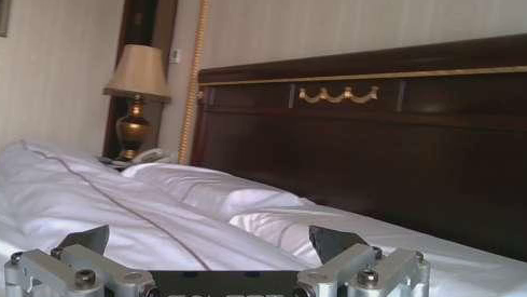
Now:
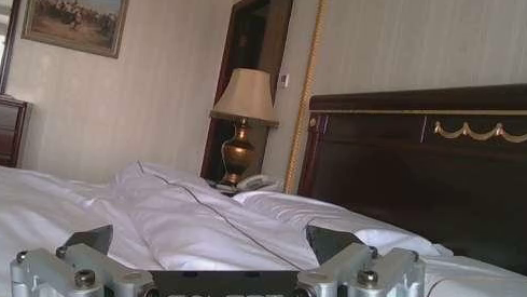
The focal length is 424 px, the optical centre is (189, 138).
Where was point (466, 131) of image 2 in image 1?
[323, 95]
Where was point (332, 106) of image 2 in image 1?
[217, 78]
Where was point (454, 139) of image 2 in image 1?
[315, 104]
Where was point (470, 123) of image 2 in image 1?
[326, 88]
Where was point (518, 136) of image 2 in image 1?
[362, 97]
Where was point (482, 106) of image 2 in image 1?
[335, 72]
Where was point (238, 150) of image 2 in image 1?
[133, 126]
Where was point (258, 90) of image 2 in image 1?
[150, 65]
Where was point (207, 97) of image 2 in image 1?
[104, 75]
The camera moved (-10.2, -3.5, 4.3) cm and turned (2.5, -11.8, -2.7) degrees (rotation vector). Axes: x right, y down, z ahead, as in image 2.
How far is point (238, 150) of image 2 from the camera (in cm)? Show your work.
Same point in image 1: (133, 126)
Lens distortion: small
With the camera's turn undone = (133, 126) rotated by (-2.5, 11.8, 2.7) degrees = (221, 144)
Parallax in x = 221 - 238 = -17 px
Pixels from centre = 221 - 189 = 32 px
Depth = (focal length * move right - pixels from centre * move ahead) / parallax = (424 * (-10.2) - 32 * 4.3) / (-17) = (-4324.8 - 137.6) / (-17) = -4462.4 / (-17) = 262.5 cm
